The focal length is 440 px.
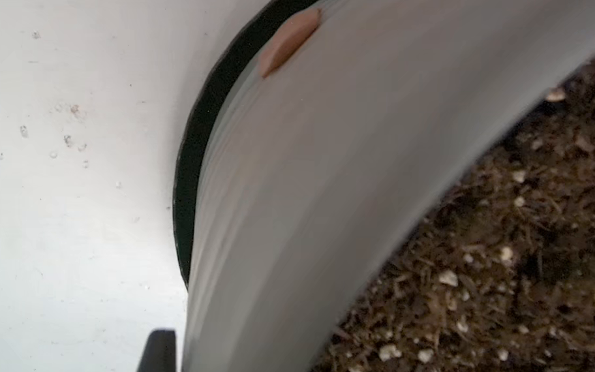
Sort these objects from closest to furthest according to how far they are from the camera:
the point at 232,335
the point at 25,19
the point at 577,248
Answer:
the point at 232,335 → the point at 577,248 → the point at 25,19

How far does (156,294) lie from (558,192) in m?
0.18

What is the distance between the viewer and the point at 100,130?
0.656 feet

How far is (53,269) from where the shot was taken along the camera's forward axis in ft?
0.71

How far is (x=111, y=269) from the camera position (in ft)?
0.73

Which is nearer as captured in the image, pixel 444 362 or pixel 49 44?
pixel 444 362

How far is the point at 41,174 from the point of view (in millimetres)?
200

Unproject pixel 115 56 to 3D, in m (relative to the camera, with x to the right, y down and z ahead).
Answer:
(-0.086, -0.057, 0.191)

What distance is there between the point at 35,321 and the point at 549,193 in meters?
0.23

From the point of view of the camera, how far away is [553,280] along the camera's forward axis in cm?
15.4

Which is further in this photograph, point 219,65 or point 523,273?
point 219,65

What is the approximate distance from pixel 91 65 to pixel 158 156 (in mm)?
53

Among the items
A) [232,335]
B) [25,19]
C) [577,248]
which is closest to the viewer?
[232,335]

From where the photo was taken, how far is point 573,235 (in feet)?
0.50

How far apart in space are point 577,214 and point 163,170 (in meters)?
0.16

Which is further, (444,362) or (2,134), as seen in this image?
(2,134)

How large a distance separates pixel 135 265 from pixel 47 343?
0.06m

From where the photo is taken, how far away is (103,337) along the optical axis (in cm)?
23.4

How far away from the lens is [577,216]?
0.15m

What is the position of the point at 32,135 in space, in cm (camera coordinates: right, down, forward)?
(-12.9, -2.2, 19.3)

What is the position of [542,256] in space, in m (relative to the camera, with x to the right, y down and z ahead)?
(0.069, 0.017, 0.153)

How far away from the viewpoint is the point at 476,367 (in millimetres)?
157

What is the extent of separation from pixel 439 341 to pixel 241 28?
13.9 centimetres
